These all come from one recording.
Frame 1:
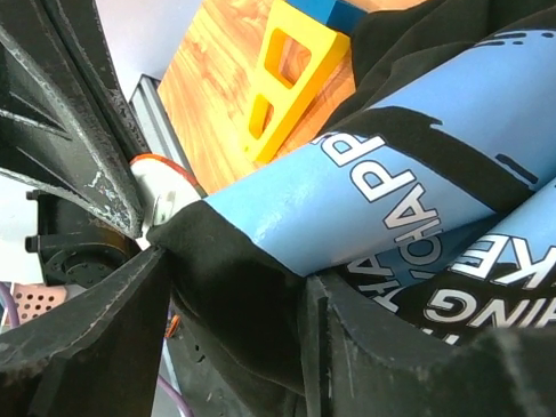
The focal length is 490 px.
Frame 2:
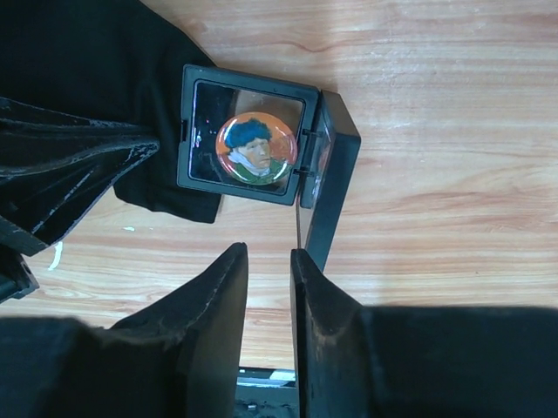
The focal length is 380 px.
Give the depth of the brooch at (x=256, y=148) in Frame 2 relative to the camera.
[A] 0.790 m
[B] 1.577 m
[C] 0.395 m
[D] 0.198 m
D
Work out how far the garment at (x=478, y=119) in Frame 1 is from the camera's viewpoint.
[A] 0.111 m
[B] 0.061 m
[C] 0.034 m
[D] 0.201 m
A
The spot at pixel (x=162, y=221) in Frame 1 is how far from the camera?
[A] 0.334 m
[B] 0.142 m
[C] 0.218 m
B
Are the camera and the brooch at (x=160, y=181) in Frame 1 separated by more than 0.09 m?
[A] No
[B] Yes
B
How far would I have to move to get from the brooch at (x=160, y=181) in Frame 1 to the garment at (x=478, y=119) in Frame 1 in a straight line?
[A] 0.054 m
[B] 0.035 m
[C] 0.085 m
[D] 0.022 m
C
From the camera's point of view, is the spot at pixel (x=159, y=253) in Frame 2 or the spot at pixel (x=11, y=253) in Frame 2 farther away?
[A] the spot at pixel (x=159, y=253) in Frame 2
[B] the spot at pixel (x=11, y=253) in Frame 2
A
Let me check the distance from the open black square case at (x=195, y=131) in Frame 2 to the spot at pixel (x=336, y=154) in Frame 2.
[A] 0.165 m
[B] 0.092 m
B
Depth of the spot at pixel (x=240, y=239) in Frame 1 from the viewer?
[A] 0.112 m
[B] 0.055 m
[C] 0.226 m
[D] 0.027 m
A
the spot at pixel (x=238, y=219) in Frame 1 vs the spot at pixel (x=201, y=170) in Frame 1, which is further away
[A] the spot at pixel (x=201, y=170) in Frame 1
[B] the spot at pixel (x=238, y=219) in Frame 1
A
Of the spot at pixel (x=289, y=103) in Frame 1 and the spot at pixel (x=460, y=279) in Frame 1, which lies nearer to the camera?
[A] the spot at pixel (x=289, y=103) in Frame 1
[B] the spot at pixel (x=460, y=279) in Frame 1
B
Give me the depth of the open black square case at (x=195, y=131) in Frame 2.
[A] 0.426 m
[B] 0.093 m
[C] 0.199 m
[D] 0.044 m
C
